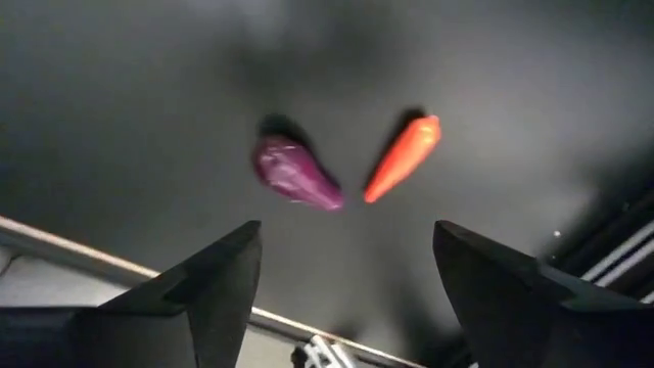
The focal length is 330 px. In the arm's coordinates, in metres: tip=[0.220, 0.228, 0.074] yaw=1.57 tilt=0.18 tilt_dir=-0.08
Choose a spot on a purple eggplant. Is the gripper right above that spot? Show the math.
Purple eggplant: pixel (287, 168)
Spot straight below the gripper: (347, 140)
Offset right in the image ≈ -0.028 m
Offset up in the image ≈ -0.003 m
Image right, in the arm's axes = (cos(yaw), sin(yaw)) = (cos(1.57), sin(1.57)) = (0.001, 1.000)
Image up, in the arm's axes = (-sin(yaw), cos(yaw)) = (-1.000, 0.001)
Move = offset right * image right + offset up * image up = -0.028 * (0.001, 1.000) + (-0.003) * (-1.000, 0.001) = (0.003, -0.028) m
Goal = tip + move = (0.220, 0.228) + (0.003, -0.028) = (0.223, 0.200) m
Length of the move = sqrt(0.003^2 + (-0.028)^2) = 0.028 m
Lined up (within 0.02 m)? 0.028 >= 0.02, so no
